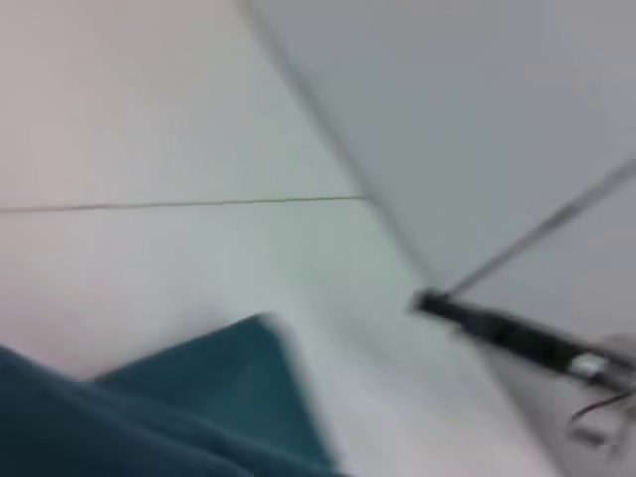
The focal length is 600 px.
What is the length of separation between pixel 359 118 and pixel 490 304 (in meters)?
0.306

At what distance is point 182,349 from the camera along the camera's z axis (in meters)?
0.441

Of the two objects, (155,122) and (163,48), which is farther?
(163,48)

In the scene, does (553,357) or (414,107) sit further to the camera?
(414,107)

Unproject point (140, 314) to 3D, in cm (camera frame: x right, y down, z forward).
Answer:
(-12.5, 5.3, 44.5)

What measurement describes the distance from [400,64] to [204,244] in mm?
407

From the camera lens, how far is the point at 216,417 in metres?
0.419

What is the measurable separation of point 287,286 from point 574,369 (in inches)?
10.64

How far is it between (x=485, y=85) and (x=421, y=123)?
9.1cm

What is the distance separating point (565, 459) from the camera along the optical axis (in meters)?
0.750

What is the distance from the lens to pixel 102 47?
64.8 centimetres

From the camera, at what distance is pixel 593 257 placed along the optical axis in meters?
0.707

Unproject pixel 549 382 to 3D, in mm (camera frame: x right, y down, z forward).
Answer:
(291, 171, 749)

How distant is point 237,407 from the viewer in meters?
0.439

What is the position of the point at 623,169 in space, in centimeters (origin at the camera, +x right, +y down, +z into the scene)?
(34.7, -8.2, 68.1)

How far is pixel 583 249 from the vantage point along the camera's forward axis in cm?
71.2

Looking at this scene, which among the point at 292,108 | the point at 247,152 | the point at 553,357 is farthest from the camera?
the point at 292,108

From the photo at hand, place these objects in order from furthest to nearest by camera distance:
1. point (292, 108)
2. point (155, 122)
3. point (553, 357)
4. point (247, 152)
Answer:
point (292, 108) > point (247, 152) > point (155, 122) > point (553, 357)

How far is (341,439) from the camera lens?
517 millimetres

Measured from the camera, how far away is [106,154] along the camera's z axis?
536 mm

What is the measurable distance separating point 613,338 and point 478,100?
323 millimetres

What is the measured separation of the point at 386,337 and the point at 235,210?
224 mm
